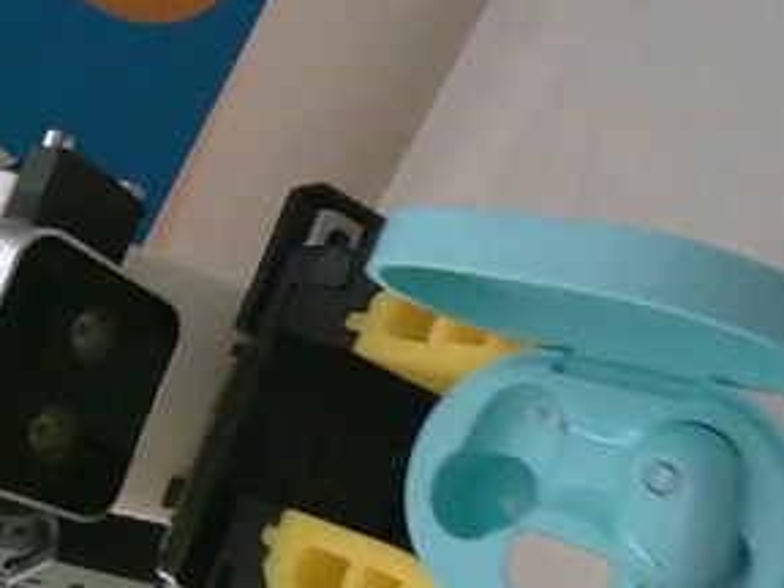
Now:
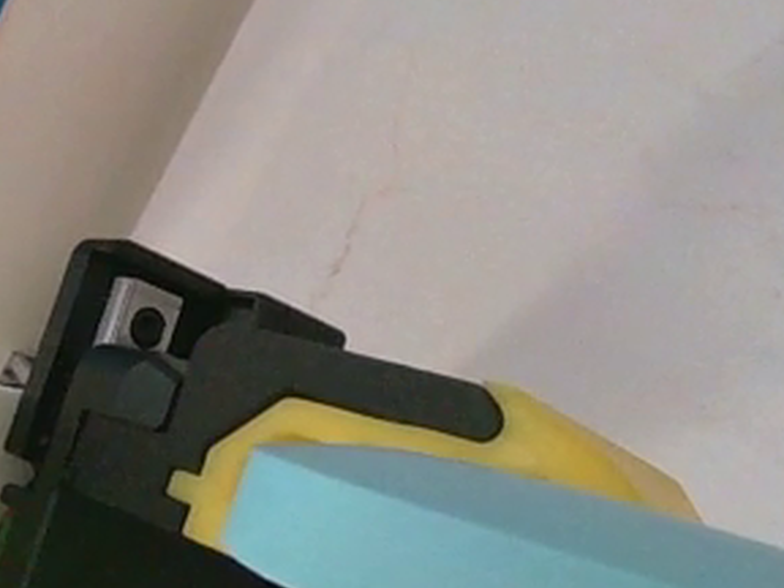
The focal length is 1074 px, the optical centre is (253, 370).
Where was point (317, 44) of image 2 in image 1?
[513, 99]
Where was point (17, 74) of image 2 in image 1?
[240, 134]
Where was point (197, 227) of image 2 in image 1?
hidden
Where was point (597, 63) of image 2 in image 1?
[778, 103]
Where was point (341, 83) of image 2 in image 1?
[535, 132]
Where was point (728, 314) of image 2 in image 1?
out of view
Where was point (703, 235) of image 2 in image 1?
out of view
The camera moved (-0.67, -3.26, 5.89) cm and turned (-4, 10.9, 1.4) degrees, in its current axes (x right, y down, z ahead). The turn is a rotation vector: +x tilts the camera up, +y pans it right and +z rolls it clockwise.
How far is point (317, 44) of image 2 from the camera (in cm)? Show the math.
Same point in image 1: (513, 99)
Lens distortion: small
Corrected for the turn = (513, 99) rotated by (4, -10.9, -1.4) degrees = (299, 22)
Disparity in y = 22 − 44 = -22 px
Pixels from centre = 22 − 370 = -348 px
Depth = (focal length × move down − pixels from centre × move ahead) / disparity = (1074 × (-3.26) − (-348) × 5.89) / (-22) = (-3501.24 − (-2049.72)) / (-22) = -1451.52 / (-22) = 66.0 cm
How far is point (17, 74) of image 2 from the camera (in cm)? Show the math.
Same point in image 1: (240, 134)
Lens distortion: small
Corrected for the turn = (240, 134) rotated by (4, -10.9, -1.4) degrees = (23, 51)
Disparity in y = 51 − 74 = -23 px
Pixels from centre = 51 − 370 = -319 px
Depth = (focal length × move down − pixels from centre × move ahead) / disparity = (1074 × (-3.26) − (-319) × 5.89) / (-23) = (-3501.24 − (-1878.91)) / (-23) = -1622.33 / (-23) = 70.5 cm
